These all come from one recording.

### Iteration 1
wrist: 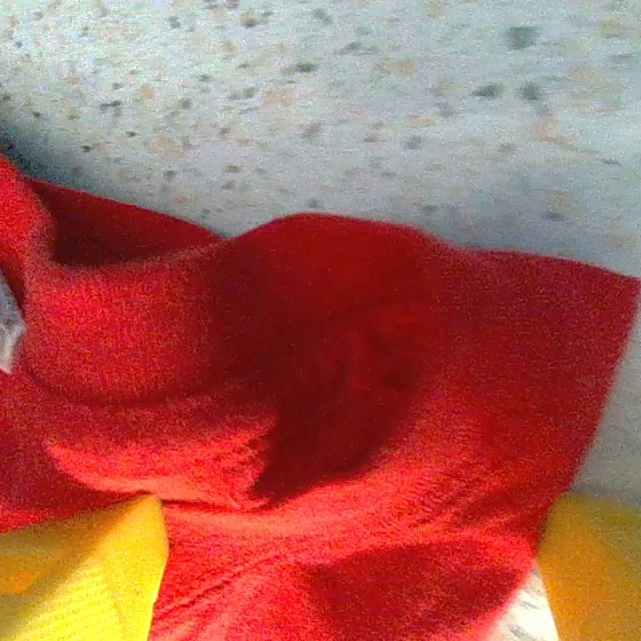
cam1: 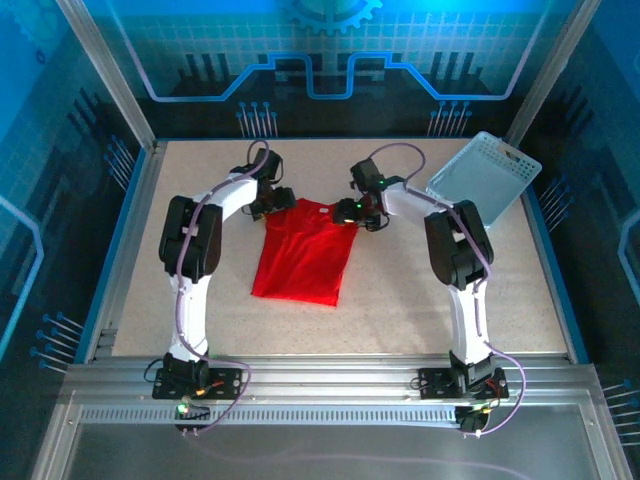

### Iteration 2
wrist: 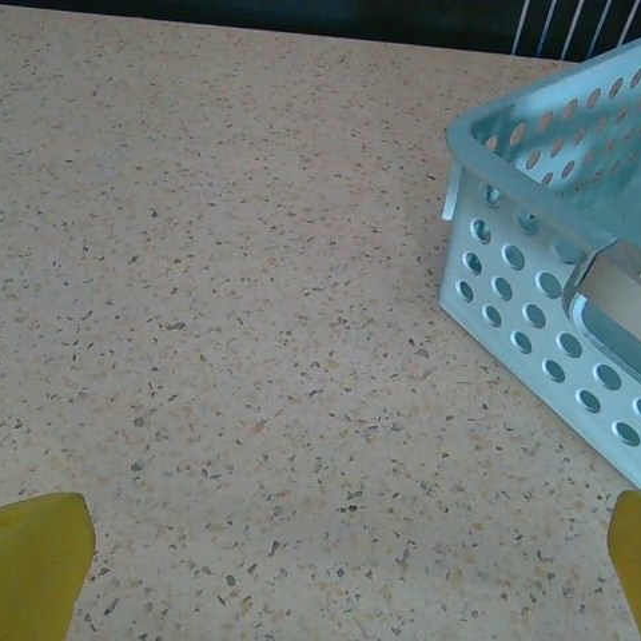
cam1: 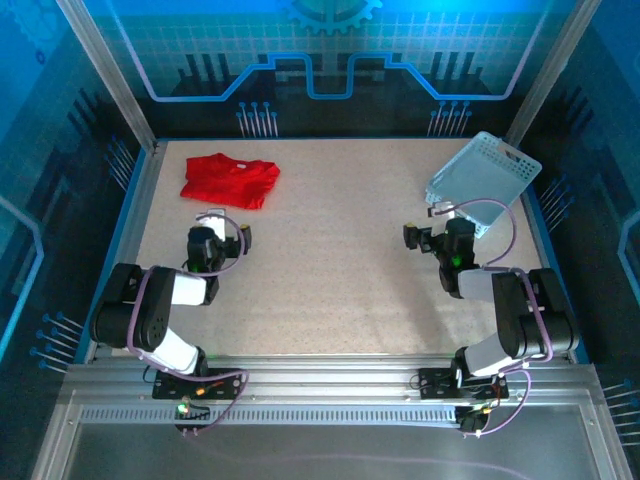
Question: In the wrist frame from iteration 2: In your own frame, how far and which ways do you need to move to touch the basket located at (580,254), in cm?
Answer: 6.3 cm to the right, 2.7 cm up and 6.7 cm forward to get there.

